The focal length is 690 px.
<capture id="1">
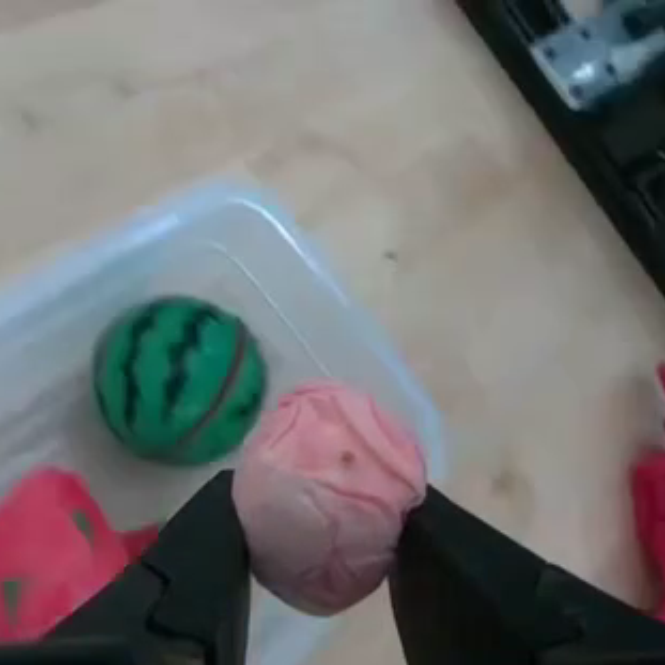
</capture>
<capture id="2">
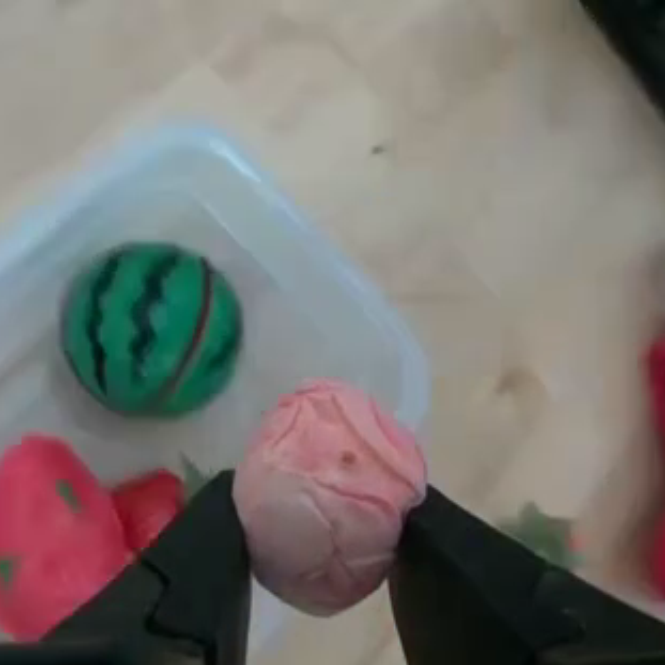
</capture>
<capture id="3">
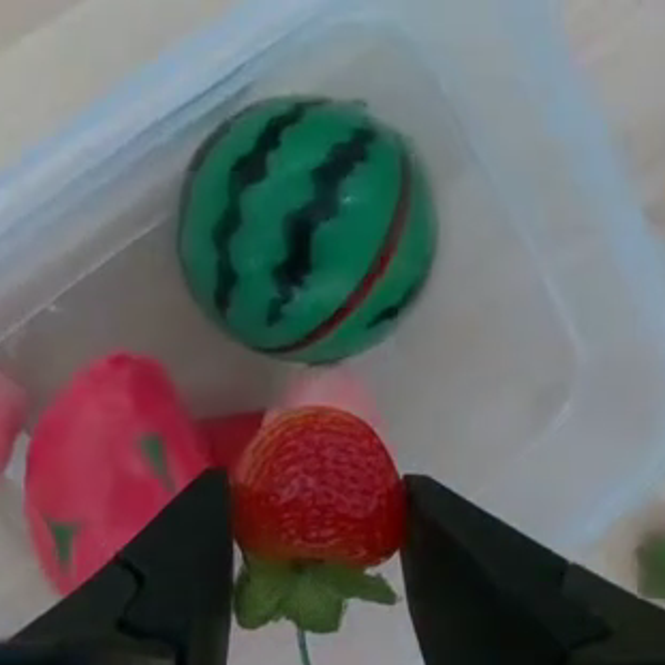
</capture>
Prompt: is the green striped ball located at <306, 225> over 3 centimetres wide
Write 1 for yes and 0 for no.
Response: 1

